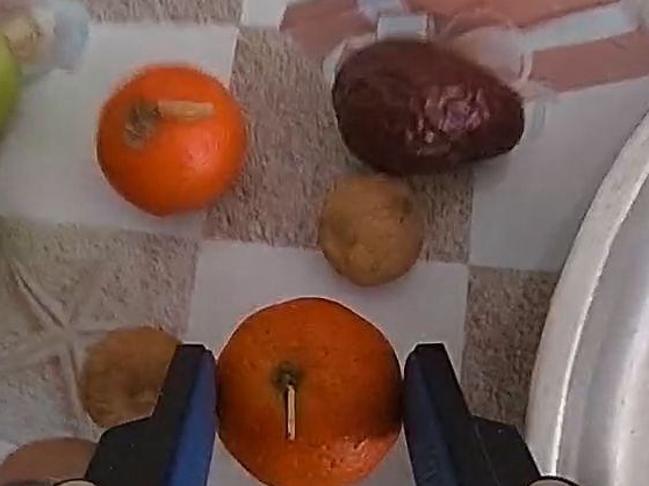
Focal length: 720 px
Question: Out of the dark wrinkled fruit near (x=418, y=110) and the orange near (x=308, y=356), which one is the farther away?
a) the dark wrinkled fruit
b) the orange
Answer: a

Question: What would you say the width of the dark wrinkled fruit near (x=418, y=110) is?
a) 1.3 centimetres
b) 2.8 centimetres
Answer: b

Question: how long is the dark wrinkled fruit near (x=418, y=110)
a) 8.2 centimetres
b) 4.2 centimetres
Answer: b

